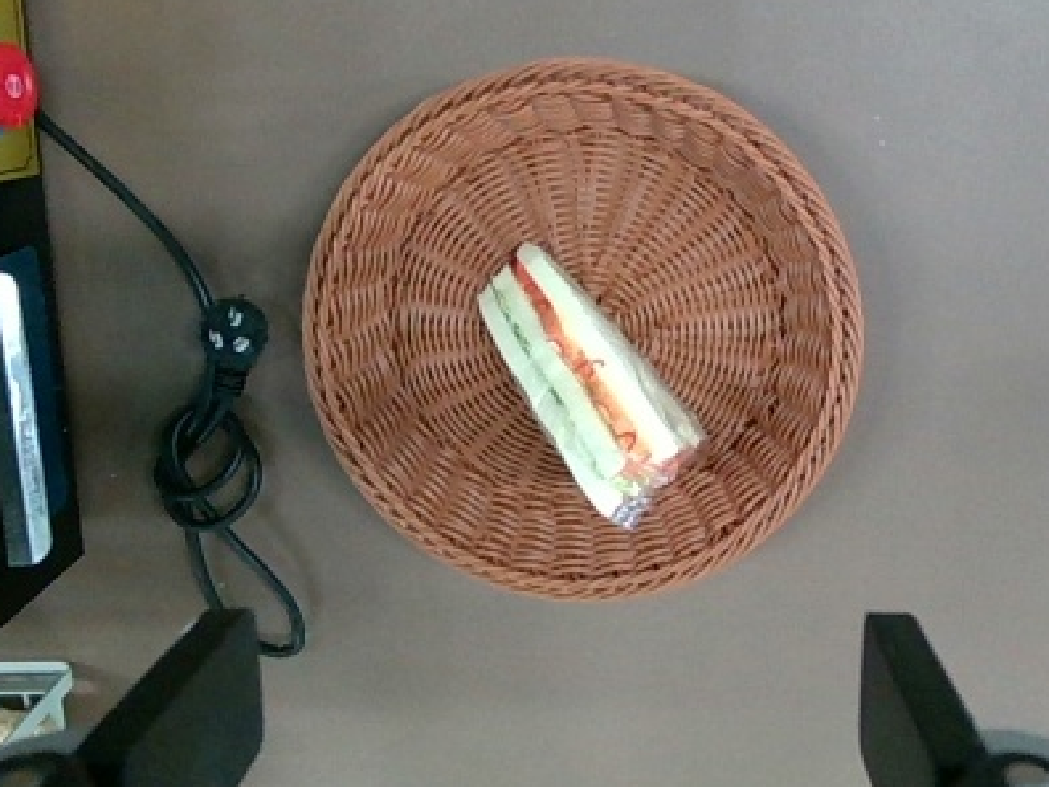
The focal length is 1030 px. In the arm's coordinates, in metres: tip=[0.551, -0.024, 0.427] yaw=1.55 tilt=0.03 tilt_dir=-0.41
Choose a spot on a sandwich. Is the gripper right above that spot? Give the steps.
Sandwich: at (586, 385)
Going straight down, the gripper lands at: (628, 246)
Error right in the image ~ -0.019 m
Error up in the image ~ -0.057 m
Image right, in the arm's axes = (cos(yaw), sin(yaw)) = (cos(1.55), sin(1.55)) = (0.021, 1.000)
Image up, in the arm's axes = (-sin(yaw), cos(yaw)) = (-1.000, 0.021)
Move = error right * image right + error up * image up = -0.019 * (0.021, 1.000) + (-0.057) * (-1.000, 0.021) = (0.057, -0.020) m
Goal = tip + move = (0.551, -0.024) + (0.057, -0.020) = (0.608, -0.044) m
Length of the move = sqrt(0.057**2 + (-0.020)**2) = 0.060 m
Lined up (within 0.02 m)? 0.060 >= 0.02, so no
